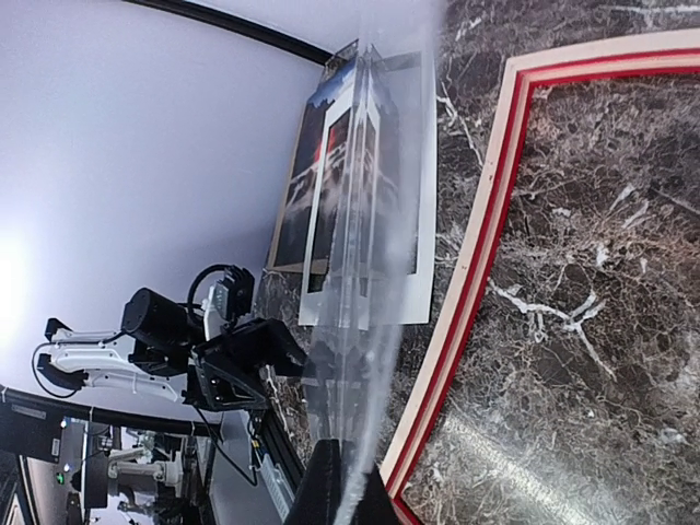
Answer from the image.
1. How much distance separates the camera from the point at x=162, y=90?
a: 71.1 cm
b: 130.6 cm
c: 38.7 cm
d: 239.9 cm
a
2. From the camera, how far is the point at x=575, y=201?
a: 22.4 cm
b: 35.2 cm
a
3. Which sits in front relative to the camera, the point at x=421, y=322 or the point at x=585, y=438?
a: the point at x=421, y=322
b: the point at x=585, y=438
b
